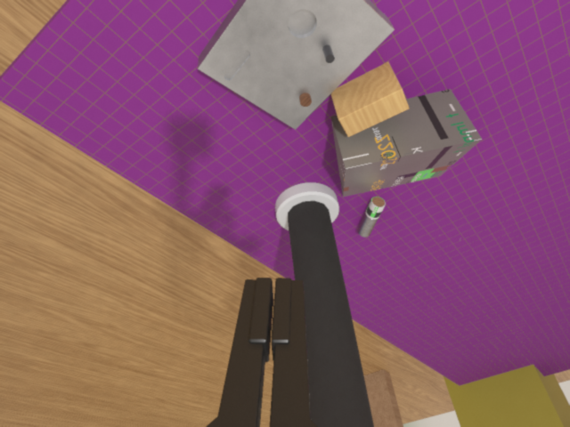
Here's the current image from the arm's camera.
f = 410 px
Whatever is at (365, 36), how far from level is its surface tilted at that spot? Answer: 0 deg
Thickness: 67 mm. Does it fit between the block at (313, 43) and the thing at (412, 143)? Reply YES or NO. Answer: NO
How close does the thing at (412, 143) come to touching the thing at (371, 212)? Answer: 13 mm
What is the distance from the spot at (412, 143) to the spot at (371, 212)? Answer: 184 mm
